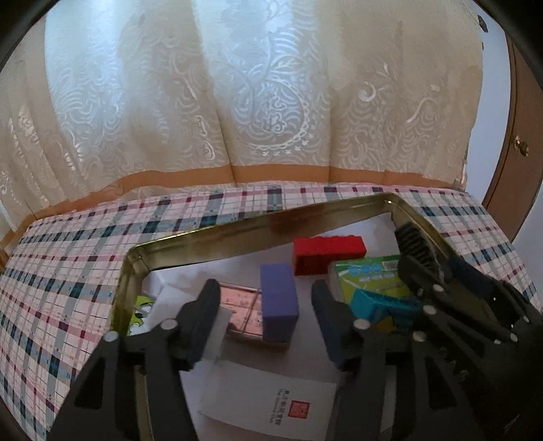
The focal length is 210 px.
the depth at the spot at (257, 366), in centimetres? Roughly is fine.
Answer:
13
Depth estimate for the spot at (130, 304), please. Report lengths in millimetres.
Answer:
133
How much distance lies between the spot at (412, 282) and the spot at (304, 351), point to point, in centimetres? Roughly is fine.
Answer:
9
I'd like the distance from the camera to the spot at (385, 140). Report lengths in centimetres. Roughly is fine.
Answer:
26
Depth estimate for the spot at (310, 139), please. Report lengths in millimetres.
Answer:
262
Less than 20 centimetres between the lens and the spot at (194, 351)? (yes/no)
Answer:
Yes
